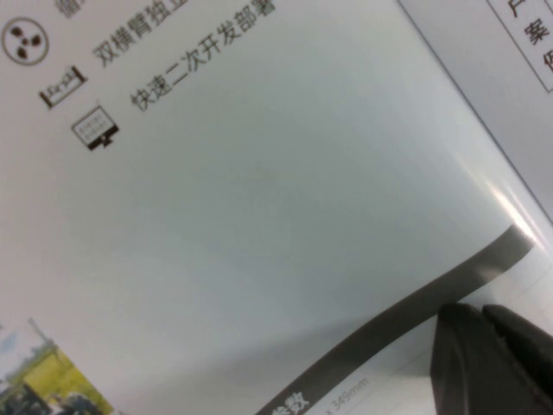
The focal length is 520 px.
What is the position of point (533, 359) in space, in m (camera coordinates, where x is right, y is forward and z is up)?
(0.044, 0.090, -0.025)

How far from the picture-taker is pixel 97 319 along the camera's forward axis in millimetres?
107

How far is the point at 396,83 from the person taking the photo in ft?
0.382

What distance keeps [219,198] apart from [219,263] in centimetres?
1.4

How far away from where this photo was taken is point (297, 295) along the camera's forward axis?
114 mm

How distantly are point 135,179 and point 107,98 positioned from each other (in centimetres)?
1.7

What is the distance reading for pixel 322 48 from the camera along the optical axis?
112 mm

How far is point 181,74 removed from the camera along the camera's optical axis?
0.355ft

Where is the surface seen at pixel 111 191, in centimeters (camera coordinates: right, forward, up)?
(-3.3, 10.7, 0.5)

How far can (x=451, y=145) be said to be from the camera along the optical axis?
11.9 cm

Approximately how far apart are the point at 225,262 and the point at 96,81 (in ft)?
0.149

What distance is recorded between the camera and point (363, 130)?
11.4cm

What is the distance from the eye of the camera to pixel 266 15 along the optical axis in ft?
0.361

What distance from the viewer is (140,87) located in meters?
0.107

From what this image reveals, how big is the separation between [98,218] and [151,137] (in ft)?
0.065

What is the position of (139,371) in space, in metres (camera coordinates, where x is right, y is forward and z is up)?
(-0.027, 0.108, -0.032)

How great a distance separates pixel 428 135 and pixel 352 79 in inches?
0.84
